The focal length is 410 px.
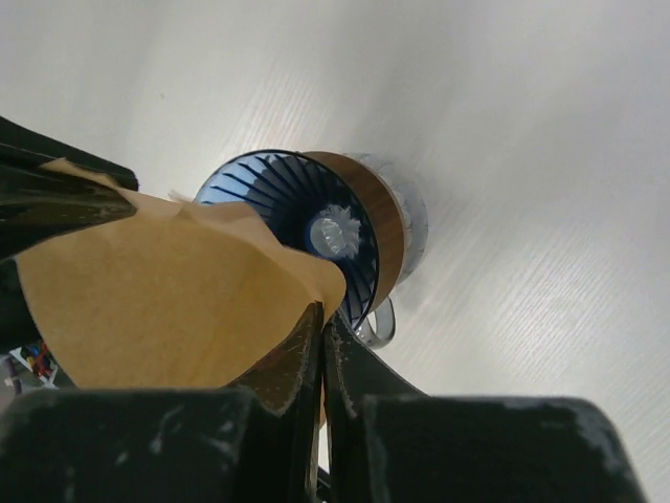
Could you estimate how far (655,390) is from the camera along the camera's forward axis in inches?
11.18

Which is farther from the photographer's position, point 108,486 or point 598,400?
point 598,400

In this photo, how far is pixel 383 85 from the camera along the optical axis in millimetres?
305

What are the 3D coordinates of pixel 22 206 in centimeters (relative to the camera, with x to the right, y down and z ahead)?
(-8.2, -1.3, 10.7)

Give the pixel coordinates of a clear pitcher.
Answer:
(410, 224)

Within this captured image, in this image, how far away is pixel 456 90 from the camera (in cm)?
29.0

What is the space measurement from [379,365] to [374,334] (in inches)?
10.22

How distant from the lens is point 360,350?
9.8 cm

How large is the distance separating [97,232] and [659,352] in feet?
1.129

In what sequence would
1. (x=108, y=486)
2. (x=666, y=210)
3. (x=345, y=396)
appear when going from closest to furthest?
(x=108, y=486) < (x=345, y=396) < (x=666, y=210)

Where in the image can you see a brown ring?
(379, 220)

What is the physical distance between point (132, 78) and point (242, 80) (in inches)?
4.57

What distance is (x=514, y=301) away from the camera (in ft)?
0.996

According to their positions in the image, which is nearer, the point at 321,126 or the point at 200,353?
the point at 200,353

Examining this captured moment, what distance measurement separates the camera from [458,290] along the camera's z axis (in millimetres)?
316

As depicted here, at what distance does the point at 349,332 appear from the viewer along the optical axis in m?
0.109

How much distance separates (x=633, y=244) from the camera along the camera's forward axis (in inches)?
10.71

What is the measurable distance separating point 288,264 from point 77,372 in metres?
0.090

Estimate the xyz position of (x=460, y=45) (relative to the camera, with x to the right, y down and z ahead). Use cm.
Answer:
(8.7, -14.6, 28.4)
